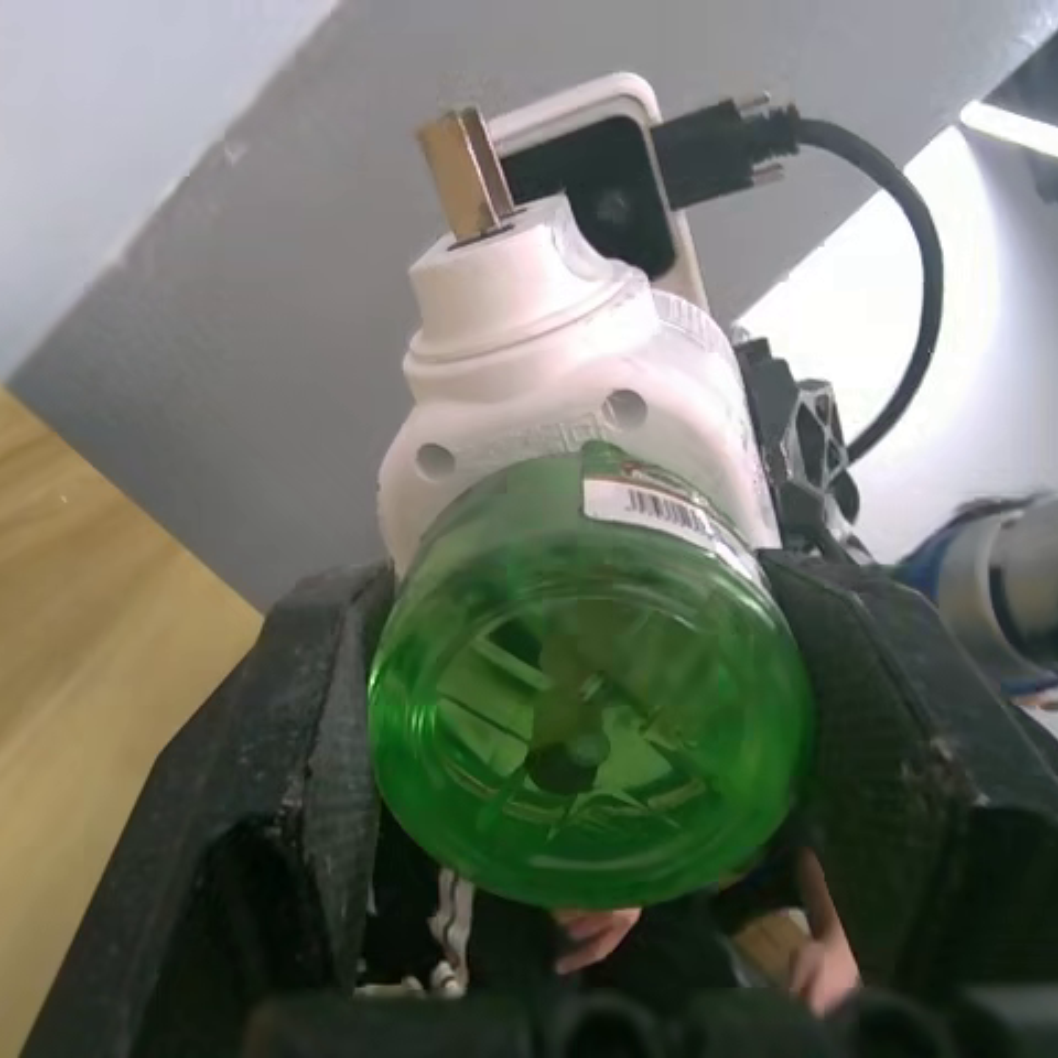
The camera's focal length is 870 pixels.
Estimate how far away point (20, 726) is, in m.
0.343
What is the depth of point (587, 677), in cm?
8.1
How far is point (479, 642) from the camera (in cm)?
8.0
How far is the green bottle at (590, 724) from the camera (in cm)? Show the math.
Actual size ≈ 4.6 cm
Edges: (522, 464), (638, 903)
Size in the image = √((638 - 522)² + (903 - 464)²) = 454 px
Distance from the camera = focal length · actual size / size in the image = 870 · 4.6 / 454 = 8.8 cm
